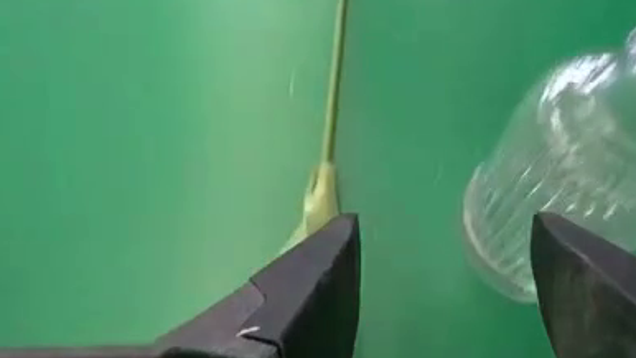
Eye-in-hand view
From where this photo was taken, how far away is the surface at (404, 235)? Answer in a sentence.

From where the picture was taken, the surface at (404, 235) is about 229 mm away.

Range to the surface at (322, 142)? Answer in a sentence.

In camera coordinates, the surface at (322, 142) has a depth of 249 mm.

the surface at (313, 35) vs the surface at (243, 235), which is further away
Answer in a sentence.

Ranking the surface at (313, 35) and the surface at (243, 235) by depth, the farther comes out as the surface at (313, 35).

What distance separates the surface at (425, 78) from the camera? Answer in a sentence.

The surface at (425, 78) has a depth from the camera of 260 mm.

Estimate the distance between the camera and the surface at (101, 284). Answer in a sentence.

Seen from the camera, the surface at (101, 284) lies at a depth of 229 mm.

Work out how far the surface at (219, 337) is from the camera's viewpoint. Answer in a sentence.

By my estimate, the surface at (219, 337) is 64 mm from the camera.

